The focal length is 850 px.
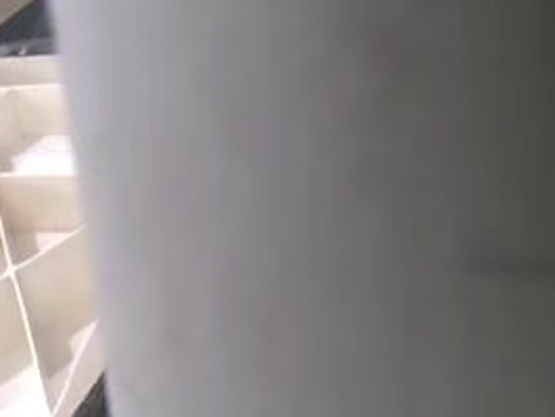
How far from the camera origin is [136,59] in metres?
0.048

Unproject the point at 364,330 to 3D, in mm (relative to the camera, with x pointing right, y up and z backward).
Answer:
(5, -7, -50)

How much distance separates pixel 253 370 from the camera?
5.3cm

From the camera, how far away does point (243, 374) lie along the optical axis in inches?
2.12

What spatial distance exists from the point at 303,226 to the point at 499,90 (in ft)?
0.044

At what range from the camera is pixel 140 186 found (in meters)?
0.052

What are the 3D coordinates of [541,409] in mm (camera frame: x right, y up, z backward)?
(16, -12, -50)

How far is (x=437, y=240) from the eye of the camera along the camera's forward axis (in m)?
0.047

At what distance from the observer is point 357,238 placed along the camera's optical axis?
48 mm

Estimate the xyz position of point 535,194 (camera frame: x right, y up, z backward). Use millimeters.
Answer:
(14, 1, -45)

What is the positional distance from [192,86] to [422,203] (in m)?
0.014

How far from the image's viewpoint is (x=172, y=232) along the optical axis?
0.052m

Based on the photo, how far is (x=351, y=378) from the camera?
51 millimetres

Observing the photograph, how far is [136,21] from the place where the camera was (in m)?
0.047
